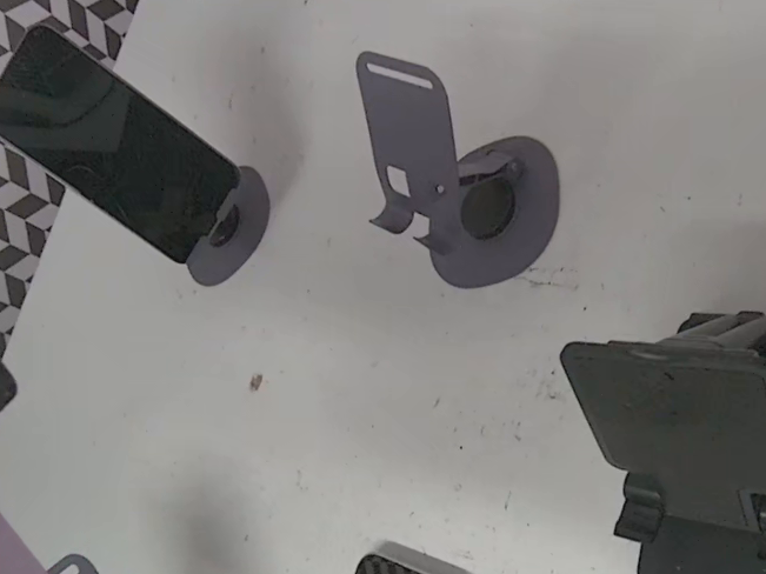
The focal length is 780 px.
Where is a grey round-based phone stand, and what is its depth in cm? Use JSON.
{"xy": [232, 227], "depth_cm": 55.5}
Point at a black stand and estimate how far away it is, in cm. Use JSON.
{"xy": [711, 408], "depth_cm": 24.2}
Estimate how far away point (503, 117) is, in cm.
45.4
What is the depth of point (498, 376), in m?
0.405
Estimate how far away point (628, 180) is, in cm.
39.6
